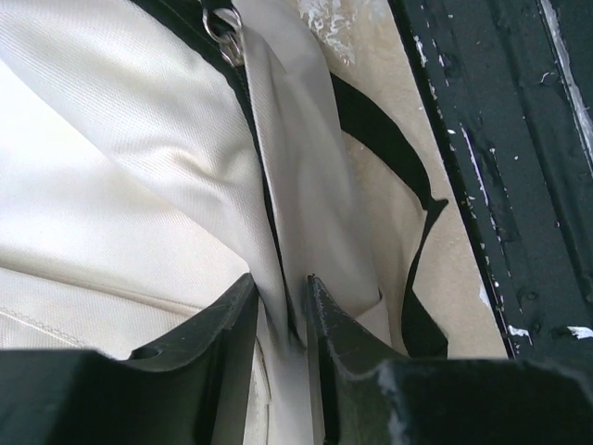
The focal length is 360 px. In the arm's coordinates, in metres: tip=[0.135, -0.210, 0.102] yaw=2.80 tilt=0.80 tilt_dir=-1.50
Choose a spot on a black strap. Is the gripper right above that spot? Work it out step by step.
Black strap: at (363, 120)
Spot straight below the gripper: (282, 285)
Error right in the image ≈ 0.013 m
Error up in the image ≈ 0.079 m
Image right, in the arm's axes = (cos(yaw), sin(yaw)) = (cos(2.80), sin(2.80)) = (-0.942, 0.335)
Image up, in the arm's axes = (-sin(yaw), cos(yaw)) = (-0.335, -0.942)
Move = error right * image right + error up * image up = 0.013 * (-0.942, 0.335) + 0.079 * (-0.335, -0.942) = (-0.039, -0.070) m
Target = tip + move = (0.135, -0.210) + (-0.039, -0.070) = (0.096, -0.280) m
Length of the move = sqrt((-0.039)^2 + (-0.070)^2) = 0.080 m
Lined up (within 0.02 m)? 0.080 >= 0.02, so no
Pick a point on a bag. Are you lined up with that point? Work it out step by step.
Bag: at (173, 157)
Spot straight below the gripper: (282, 285)
Error right in the image ≈ -0.033 m
Error up in the image ≈ 0.051 m
Image right, in the arm's axes = (cos(yaw), sin(yaw)) = (cos(2.80), sin(2.80)) = (-0.942, 0.335)
Image up, in the arm's axes = (-sin(yaw), cos(yaw)) = (-0.335, -0.942)
Move = error right * image right + error up * image up = -0.033 * (-0.942, 0.335) + 0.051 * (-0.335, -0.942) = (0.014, -0.059) m
Target = tip + move = (0.135, -0.210) + (0.014, -0.059) = (0.149, -0.269) m
Length of the move = sqrt(0.014^2 + (-0.059)^2) = 0.061 m
Lined up (within 0.02 m)? 0.061 >= 0.02, so no
